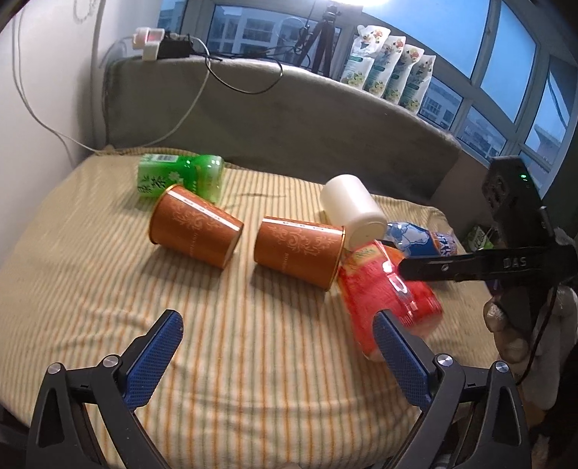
estimated depth of the point at (179, 305): 18.6 centimetres
the point at (396, 157) z distance from camera: 46.0 centimetres
the point at (198, 265) depth from viewpoint: 22.6 centimetres
depth at the point at (354, 397): 16.1 centimetres
camera depth of the point at (262, 266): 24.8 centimetres
larger camera distance the point at (166, 108) or the point at (319, 365): the point at (166, 108)
real distance the point at (179, 305) to the point at (198, 265): 5.2 centimetres
